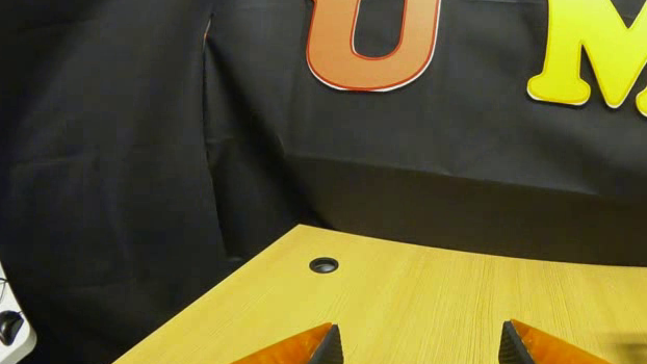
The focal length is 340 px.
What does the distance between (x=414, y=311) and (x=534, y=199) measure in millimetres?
305

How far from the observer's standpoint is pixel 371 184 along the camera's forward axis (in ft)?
2.038

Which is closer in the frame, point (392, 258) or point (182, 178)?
point (392, 258)

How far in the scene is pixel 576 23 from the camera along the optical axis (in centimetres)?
37.8

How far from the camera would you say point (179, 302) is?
2.375ft

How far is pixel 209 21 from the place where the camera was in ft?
2.224

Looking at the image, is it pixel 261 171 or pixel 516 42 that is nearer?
pixel 516 42

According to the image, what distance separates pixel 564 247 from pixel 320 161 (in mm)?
507

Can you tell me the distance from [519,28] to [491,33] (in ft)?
0.167

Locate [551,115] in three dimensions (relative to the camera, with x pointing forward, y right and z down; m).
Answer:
(0.445, 0.366, -0.133)

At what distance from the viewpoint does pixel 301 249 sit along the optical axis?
61.0cm

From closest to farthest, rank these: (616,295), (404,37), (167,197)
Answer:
(616,295) < (404,37) < (167,197)

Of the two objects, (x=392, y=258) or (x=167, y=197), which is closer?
(x=392, y=258)

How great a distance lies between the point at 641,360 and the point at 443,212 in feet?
1.450

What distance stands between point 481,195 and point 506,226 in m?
0.083

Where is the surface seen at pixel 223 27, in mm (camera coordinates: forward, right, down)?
(673, -260, -391)

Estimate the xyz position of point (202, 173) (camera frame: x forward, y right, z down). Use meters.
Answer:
(0.752, -0.290, -0.025)

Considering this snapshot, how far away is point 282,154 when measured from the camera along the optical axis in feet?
2.267

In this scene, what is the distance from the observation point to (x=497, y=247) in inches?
21.42

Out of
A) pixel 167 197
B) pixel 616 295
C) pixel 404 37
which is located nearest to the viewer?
pixel 616 295

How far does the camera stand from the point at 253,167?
2.417 feet

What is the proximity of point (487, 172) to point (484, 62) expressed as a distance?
0.713ft

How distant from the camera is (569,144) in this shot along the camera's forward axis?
1.438ft
